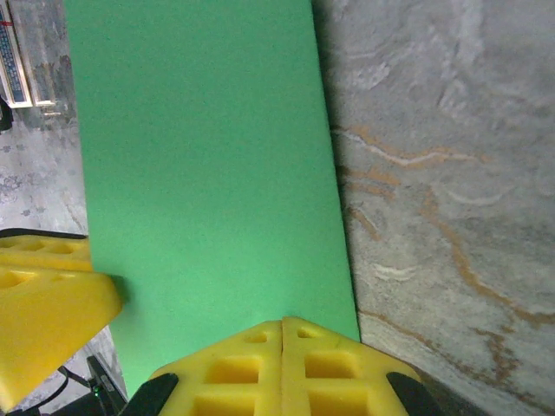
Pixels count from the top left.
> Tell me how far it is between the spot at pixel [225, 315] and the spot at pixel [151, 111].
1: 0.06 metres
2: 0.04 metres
1: 0.06 metres
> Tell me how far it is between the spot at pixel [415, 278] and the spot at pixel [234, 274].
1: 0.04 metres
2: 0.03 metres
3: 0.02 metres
1: 0.04 metres
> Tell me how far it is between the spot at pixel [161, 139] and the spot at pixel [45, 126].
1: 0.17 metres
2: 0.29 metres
2: 0.29 metres
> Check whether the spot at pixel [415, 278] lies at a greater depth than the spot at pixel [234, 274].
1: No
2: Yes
1: No
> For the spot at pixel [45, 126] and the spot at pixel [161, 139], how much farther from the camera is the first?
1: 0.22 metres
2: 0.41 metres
1: 0.22 metres
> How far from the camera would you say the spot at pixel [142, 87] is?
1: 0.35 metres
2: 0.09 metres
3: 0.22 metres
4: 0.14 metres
2: 0.09 metres
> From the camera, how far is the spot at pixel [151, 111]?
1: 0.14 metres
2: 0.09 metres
2: 0.09 metres
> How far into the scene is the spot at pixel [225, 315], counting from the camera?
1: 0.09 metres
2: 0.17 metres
1: 0.09 metres
